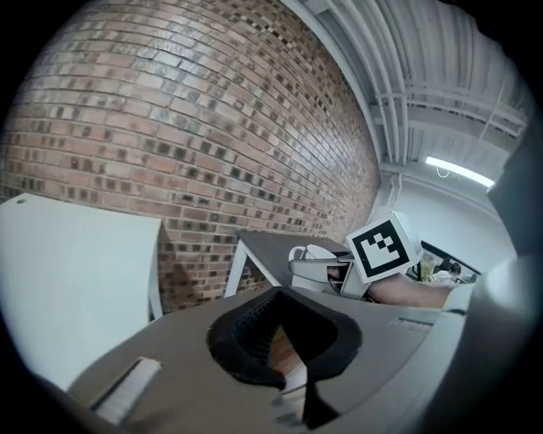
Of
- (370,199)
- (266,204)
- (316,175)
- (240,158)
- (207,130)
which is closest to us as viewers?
(207,130)

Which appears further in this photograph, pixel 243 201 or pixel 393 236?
pixel 243 201

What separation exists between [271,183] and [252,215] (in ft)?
0.724

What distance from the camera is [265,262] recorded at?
50.0 cm

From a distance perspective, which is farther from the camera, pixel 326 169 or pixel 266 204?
pixel 326 169

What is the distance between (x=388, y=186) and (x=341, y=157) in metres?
2.521

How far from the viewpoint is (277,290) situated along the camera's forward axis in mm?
98

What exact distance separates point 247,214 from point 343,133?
3.818ft

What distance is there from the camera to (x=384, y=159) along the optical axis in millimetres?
2065

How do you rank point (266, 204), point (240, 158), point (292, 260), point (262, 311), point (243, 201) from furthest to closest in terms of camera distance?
1. point (266, 204)
2. point (243, 201)
3. point (240, 158)
4. point (292, 260)
5. point (262, 311)

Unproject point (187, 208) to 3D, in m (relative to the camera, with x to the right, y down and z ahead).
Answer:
(-0.395, -0.047, 0.511)

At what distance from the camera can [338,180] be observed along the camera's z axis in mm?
1203

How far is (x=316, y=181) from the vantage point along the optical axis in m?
0.991

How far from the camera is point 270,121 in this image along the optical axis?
1.915ft

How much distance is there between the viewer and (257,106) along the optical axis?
510 mm

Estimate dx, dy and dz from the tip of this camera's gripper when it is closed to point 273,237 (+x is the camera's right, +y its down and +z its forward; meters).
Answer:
(-0.015, 0.071, 0.710)

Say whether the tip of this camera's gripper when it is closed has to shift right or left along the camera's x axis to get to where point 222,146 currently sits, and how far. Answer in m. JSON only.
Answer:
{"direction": "left", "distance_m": 0.240}

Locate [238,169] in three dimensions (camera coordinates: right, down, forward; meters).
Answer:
(-0.176, -0.245, 0.594)

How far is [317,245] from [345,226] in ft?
3.691

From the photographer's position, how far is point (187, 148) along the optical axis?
424 mm

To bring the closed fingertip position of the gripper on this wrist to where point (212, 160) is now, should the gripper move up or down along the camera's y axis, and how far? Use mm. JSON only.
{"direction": "up", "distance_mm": 311}

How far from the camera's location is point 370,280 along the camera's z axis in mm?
116

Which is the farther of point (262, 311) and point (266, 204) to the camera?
point (266, 204)

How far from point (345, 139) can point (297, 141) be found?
0.707m

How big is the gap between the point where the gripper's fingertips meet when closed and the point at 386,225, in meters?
0.125

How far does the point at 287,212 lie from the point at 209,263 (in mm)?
611

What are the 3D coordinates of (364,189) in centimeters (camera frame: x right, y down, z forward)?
(150.2, -49.0, 186.1)
